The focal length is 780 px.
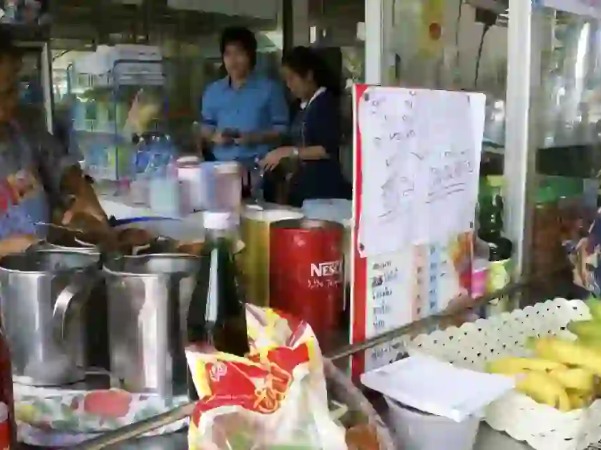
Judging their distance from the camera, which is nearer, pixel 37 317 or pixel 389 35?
pixel 37 317

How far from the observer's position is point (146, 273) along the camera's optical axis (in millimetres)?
734

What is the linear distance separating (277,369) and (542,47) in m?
0.92

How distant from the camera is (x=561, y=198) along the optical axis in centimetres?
144

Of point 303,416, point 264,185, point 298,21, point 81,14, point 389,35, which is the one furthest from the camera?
point 298,21

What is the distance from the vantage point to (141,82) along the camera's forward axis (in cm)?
263

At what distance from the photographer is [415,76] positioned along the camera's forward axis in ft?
5.37

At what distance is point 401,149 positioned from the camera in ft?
3.14

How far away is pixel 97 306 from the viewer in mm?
760

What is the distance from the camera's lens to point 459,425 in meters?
0.79

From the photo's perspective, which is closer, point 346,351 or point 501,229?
point 346,351

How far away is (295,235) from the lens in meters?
0.91

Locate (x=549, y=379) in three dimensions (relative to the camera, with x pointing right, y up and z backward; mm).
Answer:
(294, -184, -938)

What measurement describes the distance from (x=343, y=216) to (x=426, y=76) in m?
0.71

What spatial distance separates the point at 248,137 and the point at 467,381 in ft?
6.07

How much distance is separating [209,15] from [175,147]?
69 cm

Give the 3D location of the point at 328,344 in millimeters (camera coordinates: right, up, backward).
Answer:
(33, -142, -930)

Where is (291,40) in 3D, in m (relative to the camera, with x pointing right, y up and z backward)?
(-0.04, 0.75, -3.16)

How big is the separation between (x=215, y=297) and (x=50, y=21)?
1730mm

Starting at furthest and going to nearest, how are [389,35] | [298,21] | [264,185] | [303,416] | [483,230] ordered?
[298,21]
[264,185]
[389,35]
[483,230]
[303,416]

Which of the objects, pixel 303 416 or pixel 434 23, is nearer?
pixel 303 416

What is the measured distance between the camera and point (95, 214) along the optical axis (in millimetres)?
1402

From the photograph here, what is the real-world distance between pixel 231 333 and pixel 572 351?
1.55ft
